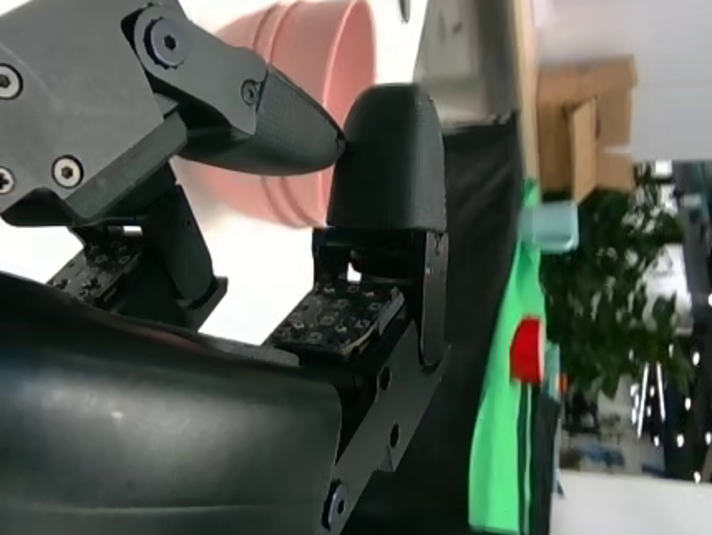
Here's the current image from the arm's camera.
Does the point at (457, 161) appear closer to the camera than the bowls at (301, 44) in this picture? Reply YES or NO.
NO
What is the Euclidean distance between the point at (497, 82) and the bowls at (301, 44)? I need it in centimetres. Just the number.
179
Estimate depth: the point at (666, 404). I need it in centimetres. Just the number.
467
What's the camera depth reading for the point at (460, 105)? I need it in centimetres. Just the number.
202
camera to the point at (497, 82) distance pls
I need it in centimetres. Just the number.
198
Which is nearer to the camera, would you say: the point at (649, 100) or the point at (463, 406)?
point at (463, 406)
